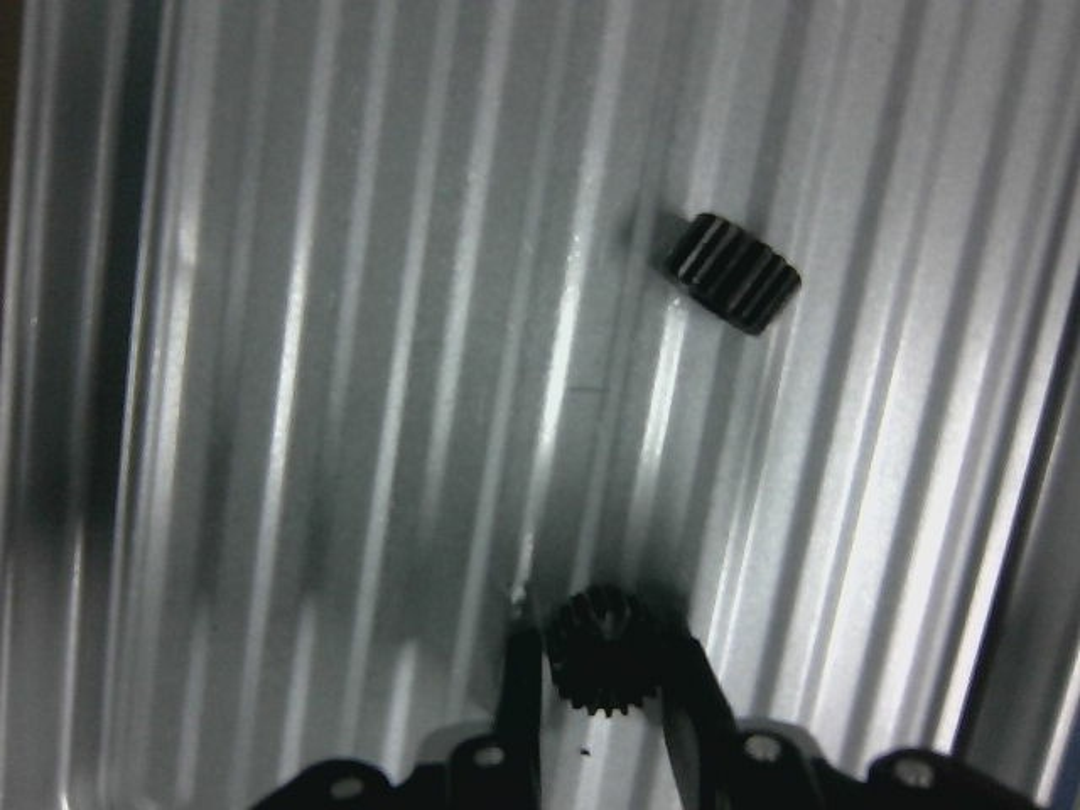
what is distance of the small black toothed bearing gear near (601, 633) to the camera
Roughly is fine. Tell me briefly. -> About 15 centimeters.
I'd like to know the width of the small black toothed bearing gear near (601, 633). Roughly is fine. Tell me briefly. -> 2 centimeters
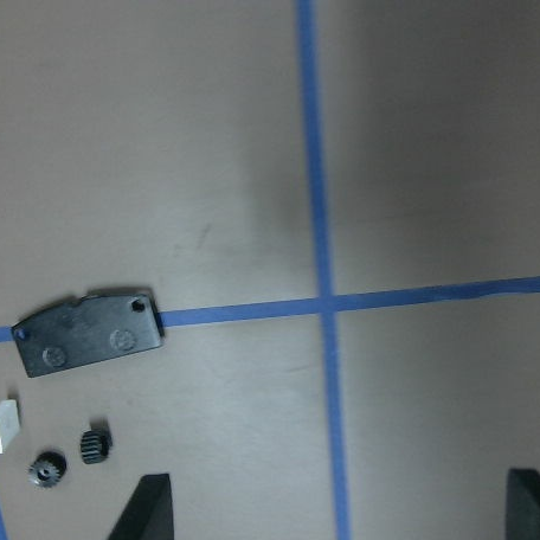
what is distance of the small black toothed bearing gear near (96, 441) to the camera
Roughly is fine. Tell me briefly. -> About 35 centimeters.
